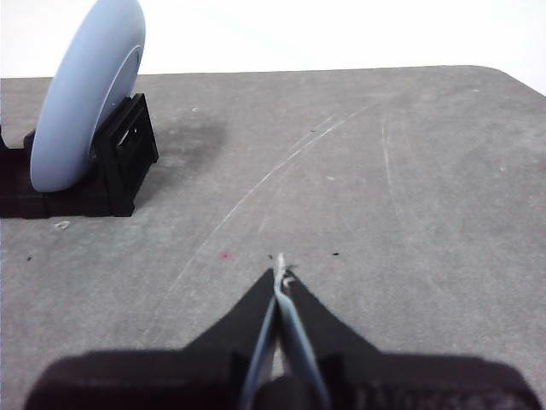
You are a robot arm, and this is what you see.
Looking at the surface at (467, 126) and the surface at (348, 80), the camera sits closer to the surface at (467, 126).
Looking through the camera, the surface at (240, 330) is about 8.6 cm away.
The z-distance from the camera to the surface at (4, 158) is 42.5 cm.
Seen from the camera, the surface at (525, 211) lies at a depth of 35.1 cm.
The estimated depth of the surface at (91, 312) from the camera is 26.4 cm.
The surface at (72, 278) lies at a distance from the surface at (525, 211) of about 38.6 cm.
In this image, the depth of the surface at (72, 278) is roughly 29.1 cm.
